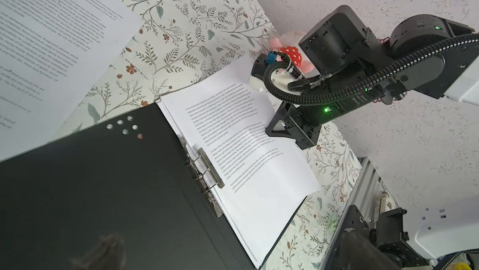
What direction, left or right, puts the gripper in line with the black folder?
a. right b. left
b
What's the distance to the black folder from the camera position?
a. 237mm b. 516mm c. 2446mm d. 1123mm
a
